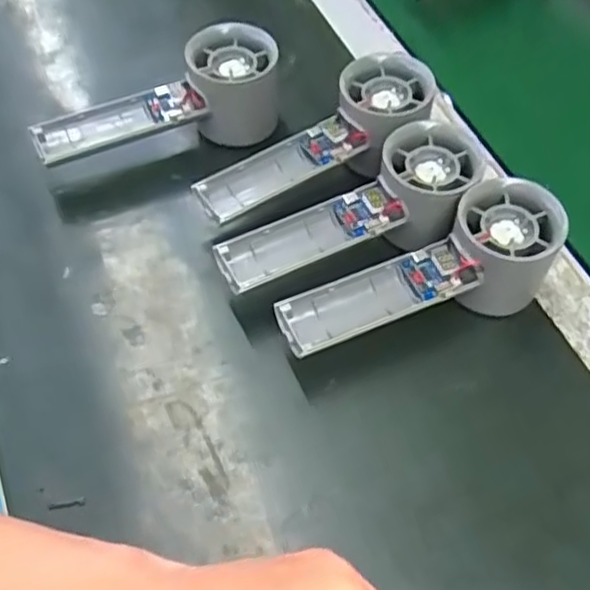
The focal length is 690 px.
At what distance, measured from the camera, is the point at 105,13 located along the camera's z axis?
552mm

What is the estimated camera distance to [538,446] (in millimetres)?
343

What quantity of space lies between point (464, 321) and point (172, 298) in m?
0.169

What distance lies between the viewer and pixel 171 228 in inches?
16.91

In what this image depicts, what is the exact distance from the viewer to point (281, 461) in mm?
347

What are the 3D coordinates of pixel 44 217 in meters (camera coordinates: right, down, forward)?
(-0.153, -0.047, 0.433)

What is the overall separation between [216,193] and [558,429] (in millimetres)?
232

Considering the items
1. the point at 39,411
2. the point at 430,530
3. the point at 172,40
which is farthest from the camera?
the point at 172,40

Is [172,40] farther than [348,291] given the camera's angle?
Yes

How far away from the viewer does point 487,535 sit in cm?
32.1

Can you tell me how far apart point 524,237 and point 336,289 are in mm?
105

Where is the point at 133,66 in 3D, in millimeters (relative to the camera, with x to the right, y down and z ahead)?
(-119, -169, 528)

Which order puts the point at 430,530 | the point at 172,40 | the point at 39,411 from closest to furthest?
1. the point at 430,530
2. the point at 39,411
3. the point at 172,40

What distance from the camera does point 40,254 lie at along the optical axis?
41.7 cm

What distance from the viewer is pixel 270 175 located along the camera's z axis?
427mm

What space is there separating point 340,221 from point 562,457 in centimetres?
17.6

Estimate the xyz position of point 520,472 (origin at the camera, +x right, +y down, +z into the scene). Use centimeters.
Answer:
(11.2, 8.8, 33.6)

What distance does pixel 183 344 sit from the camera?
383mm

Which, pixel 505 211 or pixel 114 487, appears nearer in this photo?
pixel 114 487

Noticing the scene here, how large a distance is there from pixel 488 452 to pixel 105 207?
0.893ft

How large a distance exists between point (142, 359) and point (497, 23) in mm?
441

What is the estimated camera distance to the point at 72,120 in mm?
435

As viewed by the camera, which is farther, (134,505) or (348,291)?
(348,291)
